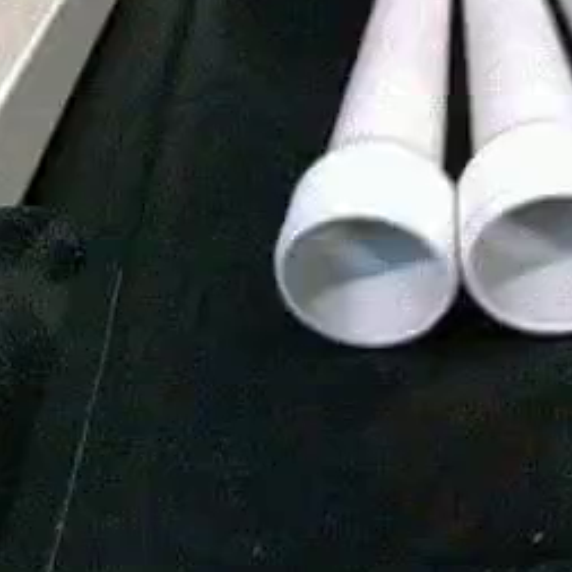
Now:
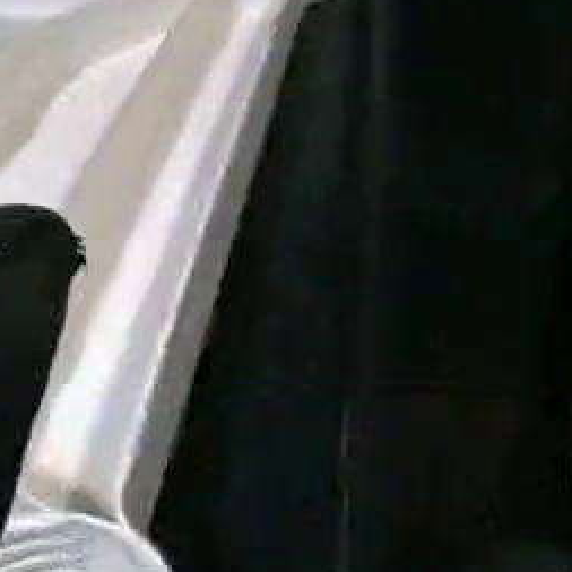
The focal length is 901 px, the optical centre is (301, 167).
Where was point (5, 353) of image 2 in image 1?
on the gripper
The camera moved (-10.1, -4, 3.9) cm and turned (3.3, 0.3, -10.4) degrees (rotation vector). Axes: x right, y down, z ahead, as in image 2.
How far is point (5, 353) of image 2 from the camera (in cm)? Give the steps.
In image 1: it moves with the camera, so can't triangulate
Depth by eye ≈ 8.3 cm
